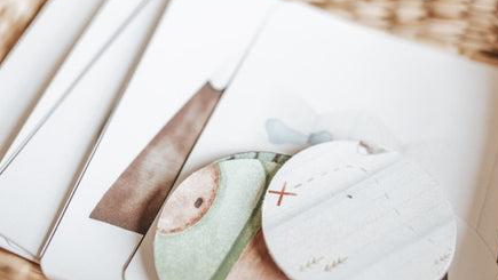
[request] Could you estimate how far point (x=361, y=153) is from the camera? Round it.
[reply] 33 cm, roughly.
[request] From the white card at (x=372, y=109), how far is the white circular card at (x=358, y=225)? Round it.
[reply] Roughly 5 cm.
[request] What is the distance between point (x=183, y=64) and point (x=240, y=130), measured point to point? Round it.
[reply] Approximately 3 cm.
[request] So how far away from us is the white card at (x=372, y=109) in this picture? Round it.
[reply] It's roughly 35 cm from the lens.
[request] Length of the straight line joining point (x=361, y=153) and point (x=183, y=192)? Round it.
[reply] Approximately 5 cm.
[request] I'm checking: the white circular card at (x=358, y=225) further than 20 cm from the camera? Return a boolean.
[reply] True
